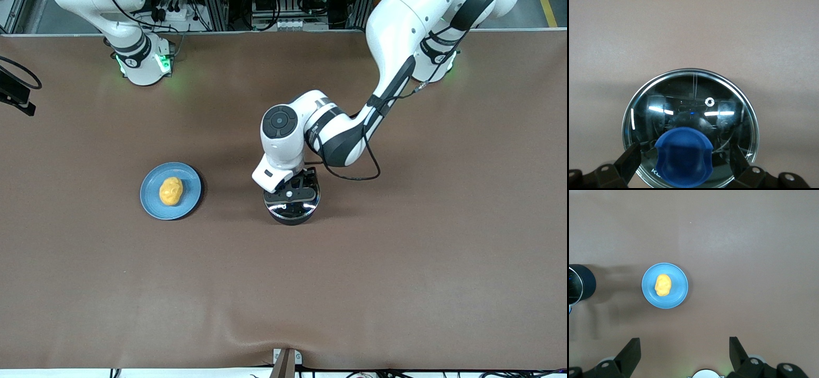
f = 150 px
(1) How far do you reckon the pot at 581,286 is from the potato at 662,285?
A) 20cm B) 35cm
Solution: B)
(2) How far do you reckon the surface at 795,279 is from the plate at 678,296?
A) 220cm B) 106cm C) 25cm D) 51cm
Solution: D)
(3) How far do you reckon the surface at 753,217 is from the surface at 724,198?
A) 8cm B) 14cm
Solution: B)
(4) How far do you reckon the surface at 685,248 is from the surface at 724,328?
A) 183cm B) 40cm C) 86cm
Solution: B)
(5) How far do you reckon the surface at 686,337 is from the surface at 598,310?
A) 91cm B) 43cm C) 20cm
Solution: B)
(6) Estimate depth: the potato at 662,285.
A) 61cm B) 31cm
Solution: A)
